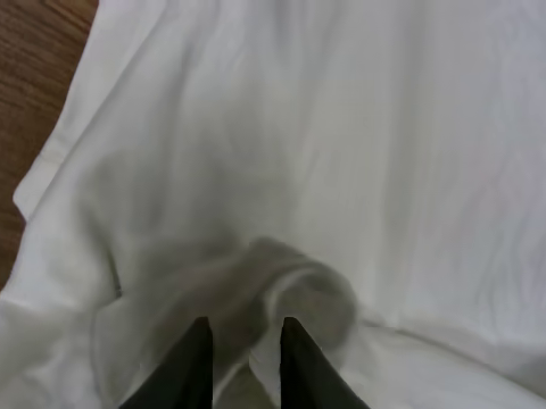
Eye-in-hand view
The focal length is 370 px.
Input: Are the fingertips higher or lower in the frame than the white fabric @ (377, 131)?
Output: Lower
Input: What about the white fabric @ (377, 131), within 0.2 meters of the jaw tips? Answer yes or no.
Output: Yes
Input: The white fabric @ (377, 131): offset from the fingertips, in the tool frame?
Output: Right: 0.062 meters; up: 0.026 meters; forward: 0.106 meters
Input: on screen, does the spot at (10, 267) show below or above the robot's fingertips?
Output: Above
